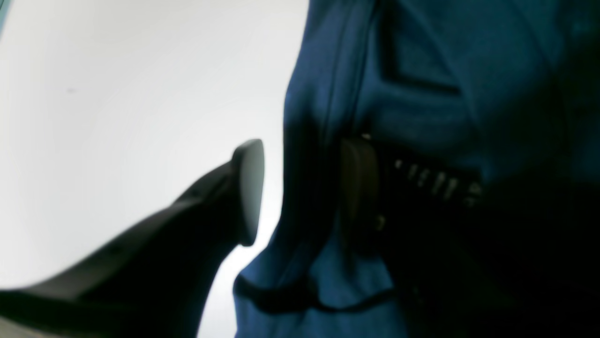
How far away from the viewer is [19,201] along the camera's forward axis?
0.594 ft

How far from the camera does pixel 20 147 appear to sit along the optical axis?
175 mm

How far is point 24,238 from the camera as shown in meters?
0.18

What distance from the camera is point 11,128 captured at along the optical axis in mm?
174

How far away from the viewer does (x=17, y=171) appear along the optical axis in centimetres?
17.7

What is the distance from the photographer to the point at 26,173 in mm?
177
